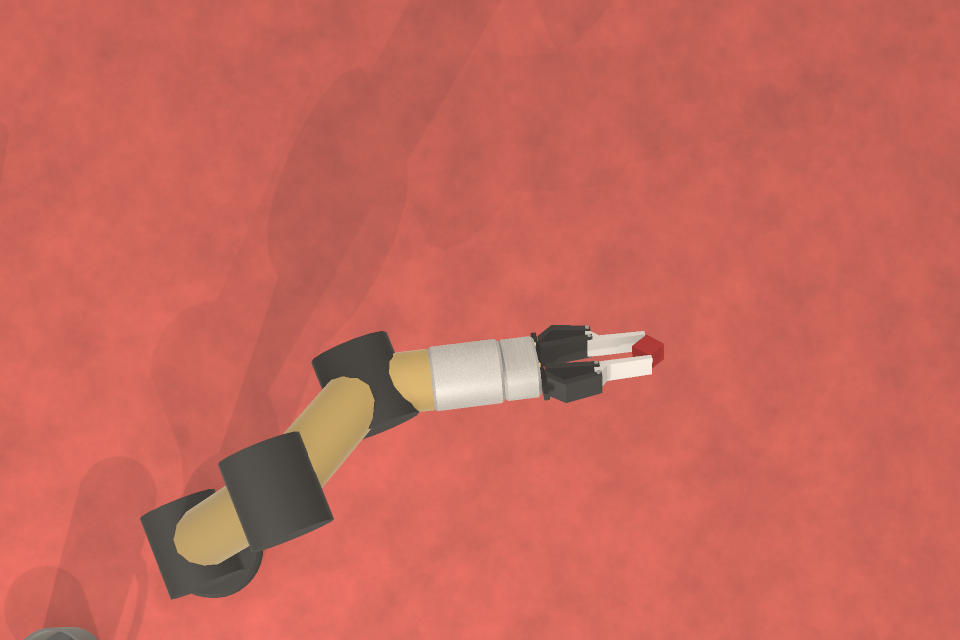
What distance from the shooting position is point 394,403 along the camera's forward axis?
1.95 metres

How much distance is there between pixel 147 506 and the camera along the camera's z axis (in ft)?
7.26

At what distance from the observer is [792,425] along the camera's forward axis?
2234mm

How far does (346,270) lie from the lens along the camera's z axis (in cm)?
225.9

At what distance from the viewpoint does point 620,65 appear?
230.1 centimetres

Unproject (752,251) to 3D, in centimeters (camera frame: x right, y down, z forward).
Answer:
(33.0, -8.3, 226.6)

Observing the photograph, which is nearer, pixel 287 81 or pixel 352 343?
pixel 352 343

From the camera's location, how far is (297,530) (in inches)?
70.80

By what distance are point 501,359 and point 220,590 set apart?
46.6 centimetres

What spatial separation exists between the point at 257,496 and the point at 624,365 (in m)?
0.43

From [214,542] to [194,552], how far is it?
5.1 cm

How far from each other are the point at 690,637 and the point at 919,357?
1.427 feet

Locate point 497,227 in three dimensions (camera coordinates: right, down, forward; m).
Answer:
(0.021, -0.112, 2.268)

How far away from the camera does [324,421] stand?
74.34 inches

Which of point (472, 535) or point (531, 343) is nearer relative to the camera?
point (531, 343)

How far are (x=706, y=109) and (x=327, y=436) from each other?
0.71 meters

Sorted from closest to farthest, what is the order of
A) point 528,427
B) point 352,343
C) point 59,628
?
point 352,343 → point 59,628 → point 528,427

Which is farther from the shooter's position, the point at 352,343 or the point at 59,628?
the point at 59,628

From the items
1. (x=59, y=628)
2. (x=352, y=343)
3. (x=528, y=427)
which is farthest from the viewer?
(x=528, y=427)

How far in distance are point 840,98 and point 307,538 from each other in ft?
2.76

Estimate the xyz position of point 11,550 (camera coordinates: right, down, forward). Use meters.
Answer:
(-0.552, 0.272, 2.204)

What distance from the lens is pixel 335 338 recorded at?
2.25 metres

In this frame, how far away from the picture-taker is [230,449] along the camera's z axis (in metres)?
2.22
